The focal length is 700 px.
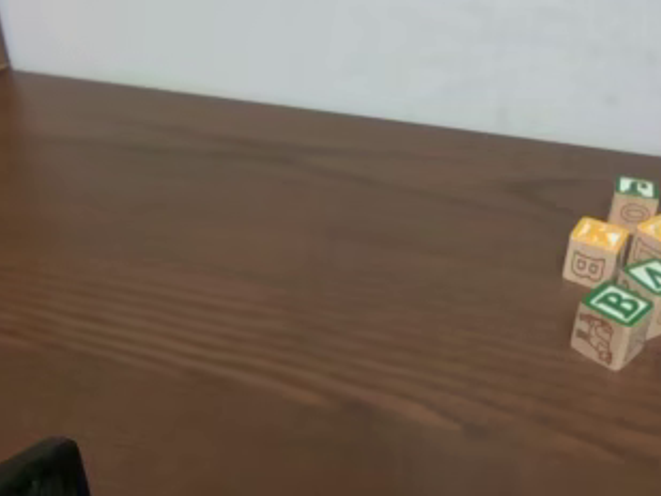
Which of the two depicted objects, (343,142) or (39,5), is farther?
(39,5)

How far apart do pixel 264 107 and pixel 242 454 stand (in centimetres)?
40.6

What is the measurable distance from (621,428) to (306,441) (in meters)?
0.15

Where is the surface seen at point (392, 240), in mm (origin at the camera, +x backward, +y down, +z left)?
(-459, -5, -42)

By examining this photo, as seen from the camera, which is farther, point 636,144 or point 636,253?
point 636,144

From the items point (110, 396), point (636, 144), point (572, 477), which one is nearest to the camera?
point (572, 477)

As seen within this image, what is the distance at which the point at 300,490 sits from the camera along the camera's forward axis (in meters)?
0.29

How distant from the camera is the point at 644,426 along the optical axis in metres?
0.32

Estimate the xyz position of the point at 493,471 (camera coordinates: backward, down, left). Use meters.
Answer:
(-0.298, 0.098, -0.071)

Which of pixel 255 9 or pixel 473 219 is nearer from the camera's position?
pixel 473 219

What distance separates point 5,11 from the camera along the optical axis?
0.71 meters

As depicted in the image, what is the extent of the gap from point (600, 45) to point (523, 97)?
7.7 centimetres

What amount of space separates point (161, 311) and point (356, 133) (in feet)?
0.89

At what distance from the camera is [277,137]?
0.60 meters

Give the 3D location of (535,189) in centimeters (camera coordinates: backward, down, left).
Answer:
(-51.9, -4.5, -15.8)

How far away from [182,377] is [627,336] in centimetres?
22.2

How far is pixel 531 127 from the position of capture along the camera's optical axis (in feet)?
1.95

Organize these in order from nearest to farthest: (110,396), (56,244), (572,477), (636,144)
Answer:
(572,477)
(110,396)
(56,244)
(636,144)

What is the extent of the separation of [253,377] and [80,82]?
0.47 meters

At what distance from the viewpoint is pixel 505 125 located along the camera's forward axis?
0.60 meters

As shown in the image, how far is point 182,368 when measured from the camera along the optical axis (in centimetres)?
36.0

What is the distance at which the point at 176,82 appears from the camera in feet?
2.26

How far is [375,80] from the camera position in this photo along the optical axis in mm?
620
